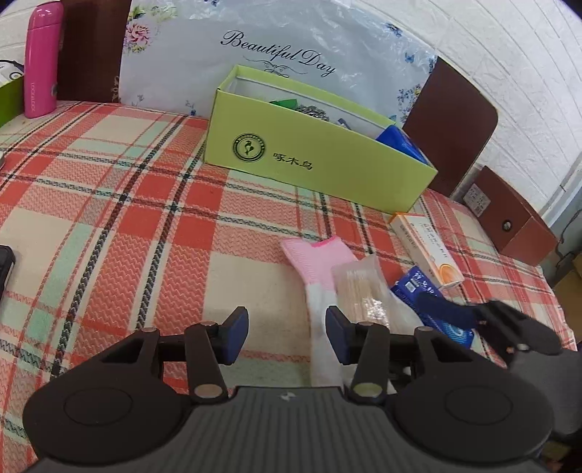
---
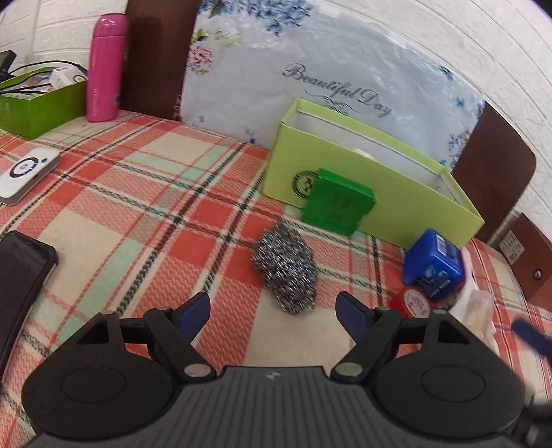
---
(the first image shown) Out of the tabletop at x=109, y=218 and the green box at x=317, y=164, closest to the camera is the tabletop.
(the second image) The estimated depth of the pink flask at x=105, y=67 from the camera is 28.4 centimeters.
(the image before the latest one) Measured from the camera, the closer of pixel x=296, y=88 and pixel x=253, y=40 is pixel x=253, y=40.
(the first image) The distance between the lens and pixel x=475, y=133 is 41.7 centimeters.
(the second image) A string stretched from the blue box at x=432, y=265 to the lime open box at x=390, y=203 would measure 8.2 centimeters.
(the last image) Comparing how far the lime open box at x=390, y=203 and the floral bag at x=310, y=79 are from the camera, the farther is the floral bag.
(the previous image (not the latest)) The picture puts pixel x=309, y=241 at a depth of 25.5 centimeters.
